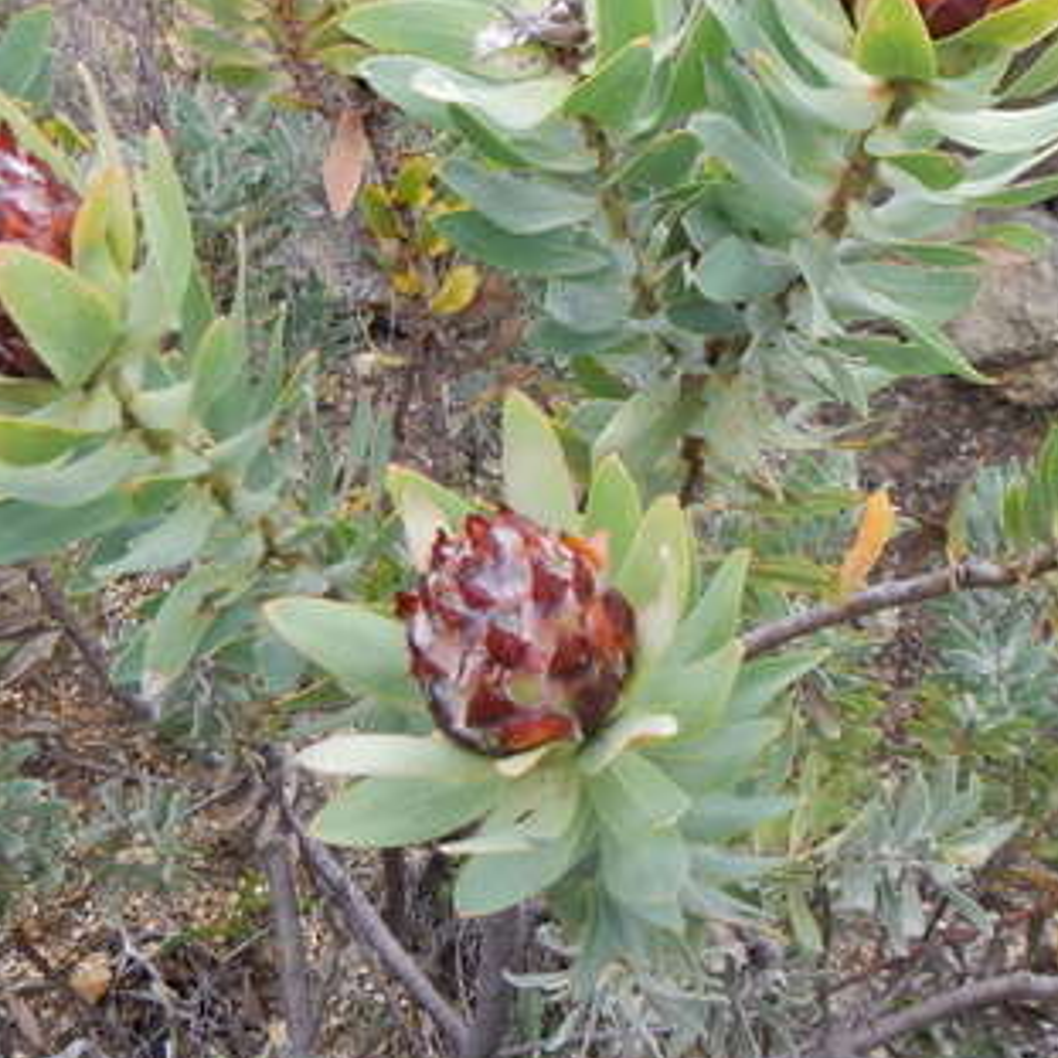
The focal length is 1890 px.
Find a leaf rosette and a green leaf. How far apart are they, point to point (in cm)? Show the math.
Leaf rosette: pixel (573, 790), depth ≈ 49.8 cm
Green leaf: pixel (1022, 120), depth ≈ 49.8 cm
Offset across the image ≈ 21.3 cm
Depth offset = 49.8 - 49.8 = 0.0 cm
Straight-line distance = √(offset across the image² + depth offset²) = √(21.3² + 0.0²) = 21.3 cm
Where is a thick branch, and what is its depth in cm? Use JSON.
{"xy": [1005, 569], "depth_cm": 70.2}
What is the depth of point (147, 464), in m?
0.509
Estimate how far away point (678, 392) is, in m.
0.584
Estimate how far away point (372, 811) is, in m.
0.488
